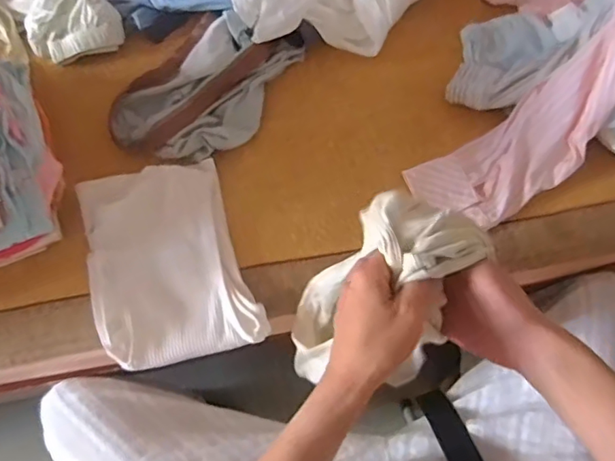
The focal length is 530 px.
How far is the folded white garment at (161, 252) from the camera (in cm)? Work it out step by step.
Opposite edges: (146, 167), (193, 358)
Actual size ≈ 21.8 cm
Apparent size = √((193 - 146)² + (358 - 167)²) = 197 px
Depth = focal length × actual size / apparent size = 530 × 21.8 / 197 = 58.6 cm
